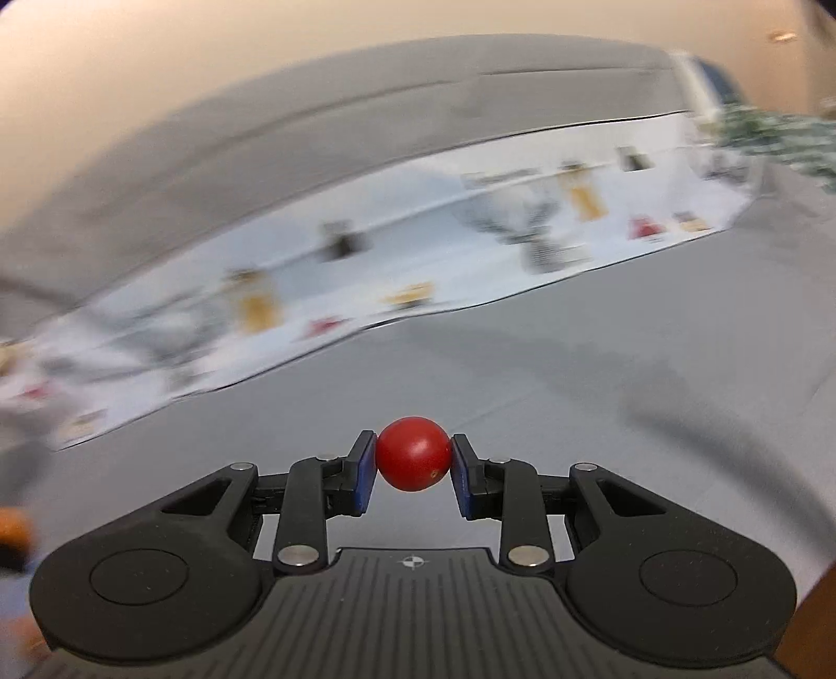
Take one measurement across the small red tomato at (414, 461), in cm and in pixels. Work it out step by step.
Actual span ≈ 2.6 cm
Opposite edges: (414, 417), (414, 491)
Span in pixels = 491 - 417 = 74 px
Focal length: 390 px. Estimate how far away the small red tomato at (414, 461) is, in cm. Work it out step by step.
Depth = focal length · actual span / span in pixels = 390 · 2.6 / 74 = 13.7 cm
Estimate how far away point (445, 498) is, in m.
0.293
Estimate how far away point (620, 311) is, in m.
0.450
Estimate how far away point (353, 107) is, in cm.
52.6
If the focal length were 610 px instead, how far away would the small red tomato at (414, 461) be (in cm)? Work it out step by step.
Depth = focal length · actual span / span in pixels = 610 · 2.6 / 74 = 21.4 cm
